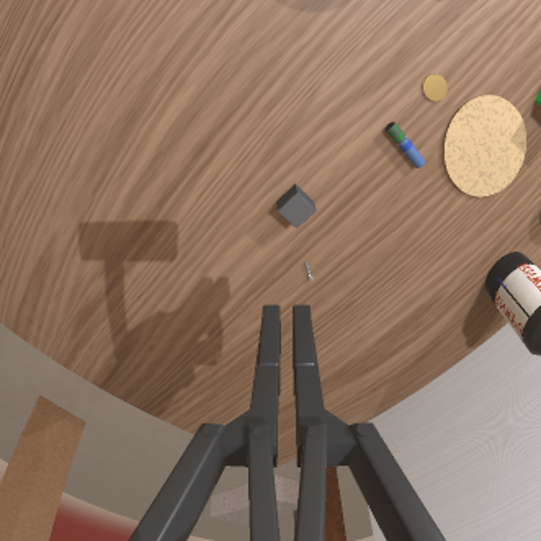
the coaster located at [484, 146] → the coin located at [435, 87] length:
7.2 cm
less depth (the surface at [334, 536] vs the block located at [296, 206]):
the block located at [296, 206]
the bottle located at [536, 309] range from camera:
24.9 cm
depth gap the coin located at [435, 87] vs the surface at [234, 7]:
2.9 cm
